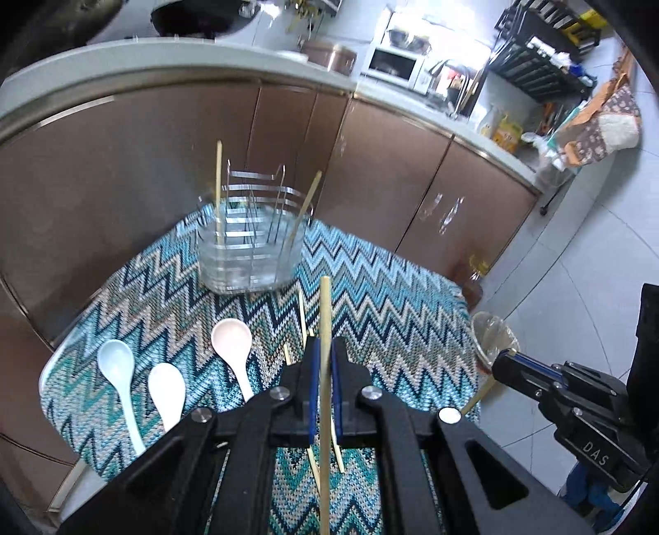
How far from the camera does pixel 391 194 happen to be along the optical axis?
1048 millimetres

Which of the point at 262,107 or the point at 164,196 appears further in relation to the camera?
the point at 262,107

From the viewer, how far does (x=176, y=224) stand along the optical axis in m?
0.434

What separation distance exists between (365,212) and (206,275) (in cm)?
95.4

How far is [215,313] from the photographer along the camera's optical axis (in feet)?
1.047

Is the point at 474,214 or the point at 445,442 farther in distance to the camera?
the point at 474,214

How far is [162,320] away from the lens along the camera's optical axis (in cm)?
28.3

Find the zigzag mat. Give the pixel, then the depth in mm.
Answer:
[391,304], 430 mm

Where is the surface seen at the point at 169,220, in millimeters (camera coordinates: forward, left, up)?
(411, 301, 108)

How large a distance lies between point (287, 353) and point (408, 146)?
3.109 ft

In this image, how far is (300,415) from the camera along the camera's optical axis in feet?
0.240

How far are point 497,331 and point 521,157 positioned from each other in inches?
39.77

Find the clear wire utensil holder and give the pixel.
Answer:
(251, 243)

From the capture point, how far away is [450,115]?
1003 mm

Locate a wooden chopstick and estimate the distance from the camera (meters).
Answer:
(325,312), 0.142 meters

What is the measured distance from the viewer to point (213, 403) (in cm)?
23.4

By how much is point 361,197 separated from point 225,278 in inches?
36.47

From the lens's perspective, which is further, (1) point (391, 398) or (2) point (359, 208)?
(2) point (359, 208)

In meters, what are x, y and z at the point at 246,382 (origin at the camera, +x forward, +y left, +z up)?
(0.258, 0.090, -0.119)

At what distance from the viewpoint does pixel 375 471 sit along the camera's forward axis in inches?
8.67
